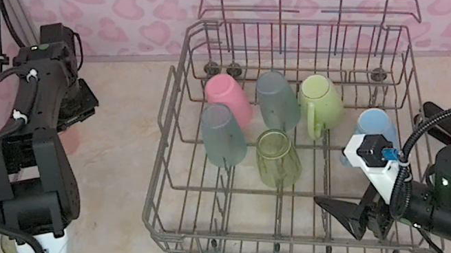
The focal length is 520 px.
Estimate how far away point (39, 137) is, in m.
0.623
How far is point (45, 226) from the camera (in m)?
0.651
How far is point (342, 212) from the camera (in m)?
0.654
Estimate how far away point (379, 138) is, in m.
0.604
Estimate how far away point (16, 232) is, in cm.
62.8
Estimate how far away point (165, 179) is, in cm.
92.0
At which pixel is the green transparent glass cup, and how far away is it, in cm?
(277, 159), 90.9 cm
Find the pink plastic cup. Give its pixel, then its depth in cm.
(223, 89), 98.2 cm
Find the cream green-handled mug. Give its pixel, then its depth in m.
(321, 102), 0.970 m
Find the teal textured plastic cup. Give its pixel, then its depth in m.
(279, 107), 1.011 m
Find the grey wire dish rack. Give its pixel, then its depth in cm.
(263, 104), 101.7 cm
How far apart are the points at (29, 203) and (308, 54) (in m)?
0.675
